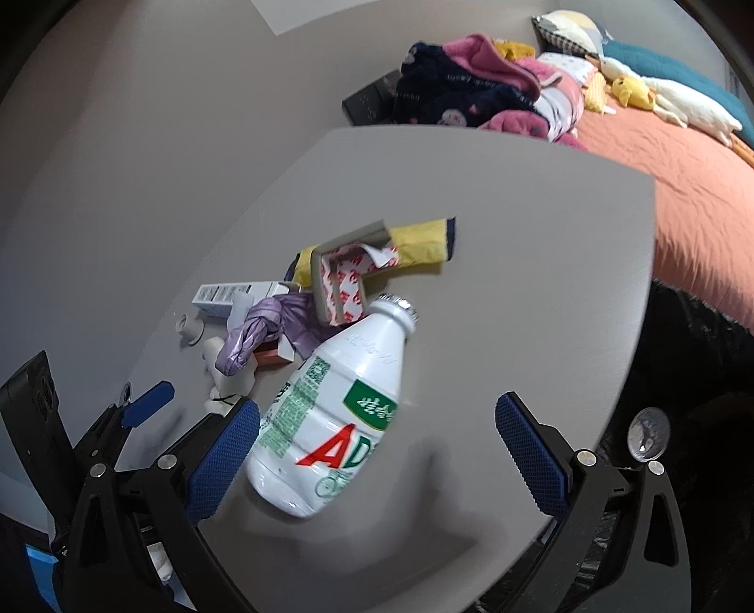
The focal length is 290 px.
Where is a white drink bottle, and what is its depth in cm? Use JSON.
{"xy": [328, 418], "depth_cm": 14.3}
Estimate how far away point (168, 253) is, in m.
0.34
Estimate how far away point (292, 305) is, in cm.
20.5
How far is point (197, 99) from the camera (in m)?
0.26
